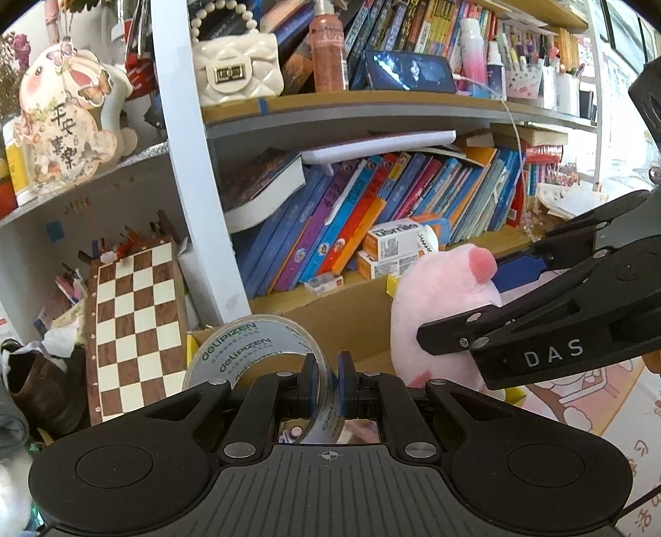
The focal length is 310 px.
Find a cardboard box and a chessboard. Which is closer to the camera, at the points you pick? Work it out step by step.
Cardboard box: pixel (391, 239), depth ≈ 45.1 cm
Chessboard: pixel (136, 329), depth ≈ 31.8 cm
Depths: 31.8 < 45.1
Closer: chessboard
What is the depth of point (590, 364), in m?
0.065
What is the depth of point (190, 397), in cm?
8.2
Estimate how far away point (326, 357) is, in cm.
37.1
